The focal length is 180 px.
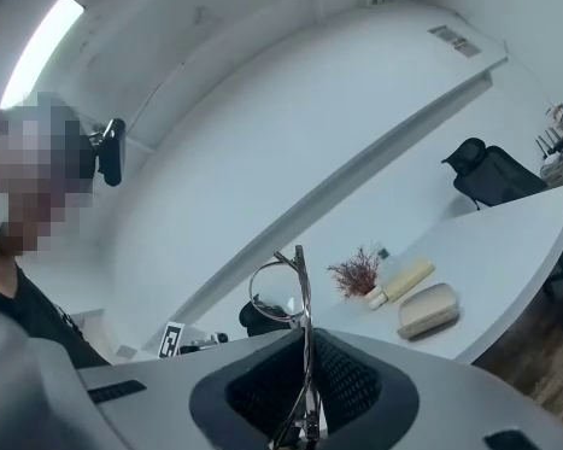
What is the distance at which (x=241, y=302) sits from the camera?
56.05 inches

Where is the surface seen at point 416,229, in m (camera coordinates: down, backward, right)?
(0.019, -1.071, 0.946)

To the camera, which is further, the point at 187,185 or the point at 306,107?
the point at 187,185

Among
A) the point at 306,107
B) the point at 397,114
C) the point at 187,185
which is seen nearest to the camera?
the point at 397,114

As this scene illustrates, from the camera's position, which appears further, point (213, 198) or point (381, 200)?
point (213, 198)

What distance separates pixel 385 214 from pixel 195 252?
1.493 meters

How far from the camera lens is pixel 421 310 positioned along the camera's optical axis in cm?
34.1

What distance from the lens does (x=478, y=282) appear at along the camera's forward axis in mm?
286

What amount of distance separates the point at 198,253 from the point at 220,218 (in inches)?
13.52

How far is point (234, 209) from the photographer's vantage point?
1374mm

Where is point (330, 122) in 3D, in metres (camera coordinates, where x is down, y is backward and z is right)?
(-0.765, -1.230, 0.343)

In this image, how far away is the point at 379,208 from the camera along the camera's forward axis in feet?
3.870

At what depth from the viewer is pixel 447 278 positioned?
1.389 feet

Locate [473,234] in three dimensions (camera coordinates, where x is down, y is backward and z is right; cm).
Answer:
(2.1, -48.6, 75.2)

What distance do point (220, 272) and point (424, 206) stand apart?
1.635 meters

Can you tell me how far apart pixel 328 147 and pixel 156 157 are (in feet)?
5.842

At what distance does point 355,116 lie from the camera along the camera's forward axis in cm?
117.7

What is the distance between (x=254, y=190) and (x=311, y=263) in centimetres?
67.7

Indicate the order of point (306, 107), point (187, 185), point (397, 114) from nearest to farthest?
1. point (397, 114)
2. point (306, 107)
3. point (187, 185)

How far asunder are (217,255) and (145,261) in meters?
0.948

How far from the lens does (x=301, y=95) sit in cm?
133.9

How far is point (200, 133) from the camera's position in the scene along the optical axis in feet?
5.274

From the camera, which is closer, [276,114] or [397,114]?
[397,114]
